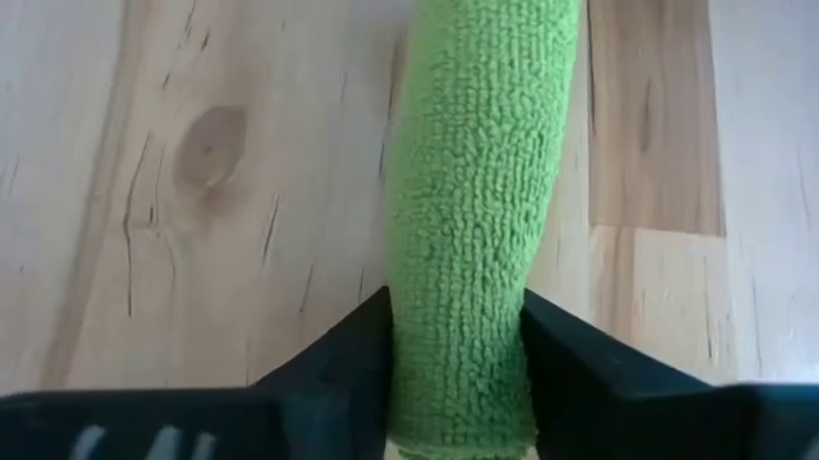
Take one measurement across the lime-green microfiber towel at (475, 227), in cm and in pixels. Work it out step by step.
Actual span ≈ 3.4 cm
Edge pixels: (389, 218), (541, 234)
Span in the image = √((541 - 389)² + (234 - 218)²) = 153 px
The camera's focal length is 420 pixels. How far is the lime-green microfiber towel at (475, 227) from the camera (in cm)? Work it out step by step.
Distance from the camera = focal length × actual span / span in the image = 420 × 3.4 / 153 = 9.3 cm
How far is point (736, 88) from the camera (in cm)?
13.4
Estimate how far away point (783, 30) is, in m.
0.141
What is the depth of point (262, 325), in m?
0.105
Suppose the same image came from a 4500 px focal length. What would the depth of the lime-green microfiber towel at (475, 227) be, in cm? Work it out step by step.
Distance from the camera = focal length × actual span / span in the image = 4500 × 3.4 / 153 = 100.0 cm
